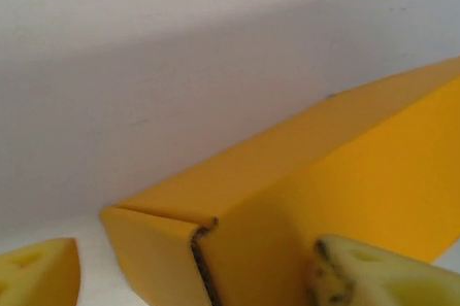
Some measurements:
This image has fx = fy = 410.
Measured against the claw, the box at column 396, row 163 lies right.
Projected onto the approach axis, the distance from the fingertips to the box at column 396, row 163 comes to 3.3 cm.
